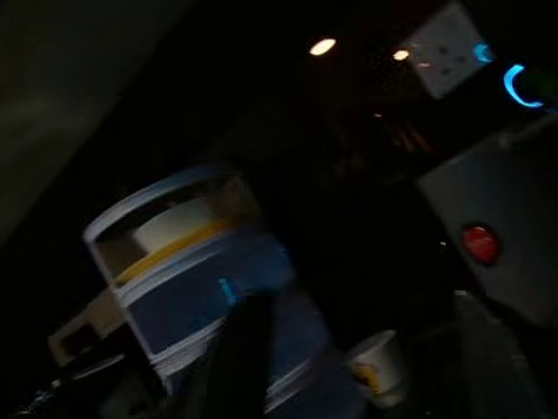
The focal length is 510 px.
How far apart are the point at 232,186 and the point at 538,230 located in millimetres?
411

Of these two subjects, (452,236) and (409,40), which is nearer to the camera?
(452,236)

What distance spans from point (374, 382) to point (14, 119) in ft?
1.950

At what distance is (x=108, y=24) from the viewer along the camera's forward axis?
645 millimetres

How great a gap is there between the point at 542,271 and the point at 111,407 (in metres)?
0.659

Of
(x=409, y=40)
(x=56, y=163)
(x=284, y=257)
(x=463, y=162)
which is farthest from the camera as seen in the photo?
(x=56, y=163)

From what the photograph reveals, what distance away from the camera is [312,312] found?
67.5 cm

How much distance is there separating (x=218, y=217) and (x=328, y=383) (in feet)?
0.840

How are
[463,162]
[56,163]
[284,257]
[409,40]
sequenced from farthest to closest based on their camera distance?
[56,163] → [284,257] → [409,40] → [463,162]

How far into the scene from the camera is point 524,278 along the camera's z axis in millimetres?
430

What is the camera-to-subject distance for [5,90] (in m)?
0.648

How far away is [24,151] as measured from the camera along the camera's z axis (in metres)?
0.808

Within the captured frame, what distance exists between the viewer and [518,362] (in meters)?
0.074

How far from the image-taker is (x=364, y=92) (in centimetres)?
63.4

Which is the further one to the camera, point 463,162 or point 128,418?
point 128,418

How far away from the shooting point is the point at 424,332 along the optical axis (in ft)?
2.186

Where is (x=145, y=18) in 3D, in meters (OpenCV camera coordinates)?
(-0.172, -0.248, 0.674)

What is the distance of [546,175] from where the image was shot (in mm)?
423

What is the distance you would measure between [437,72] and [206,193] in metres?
0.331

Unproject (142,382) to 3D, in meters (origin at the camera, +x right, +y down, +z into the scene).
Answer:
(-0.217, 0.275, 0.810)

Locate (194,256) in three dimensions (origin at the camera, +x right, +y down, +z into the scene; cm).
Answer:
(-10.3, 5.7, 63.0)

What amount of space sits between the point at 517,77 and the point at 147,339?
1.762 ft
